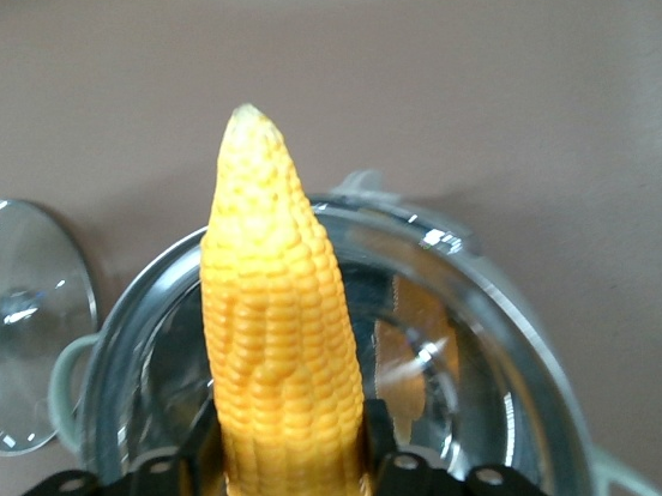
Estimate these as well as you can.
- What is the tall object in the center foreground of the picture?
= It is an ear of corn.
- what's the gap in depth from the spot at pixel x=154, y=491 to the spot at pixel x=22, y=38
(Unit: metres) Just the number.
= 0.323
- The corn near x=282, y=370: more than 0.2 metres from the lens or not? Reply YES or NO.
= NO
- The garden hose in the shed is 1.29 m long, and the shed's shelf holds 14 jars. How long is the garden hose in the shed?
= The garden hose is 1.29 m long.
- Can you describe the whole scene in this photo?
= An ear of yellow corn stands upright between the dark jaws of a gripper. Behind it is a round pot or lid with shiny, glassy reflections and pale green handles, and another clear round lid is partly visible at the left. The background is a plain brownish-grey surface.
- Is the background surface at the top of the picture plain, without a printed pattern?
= Yes, the background surface there is plain.
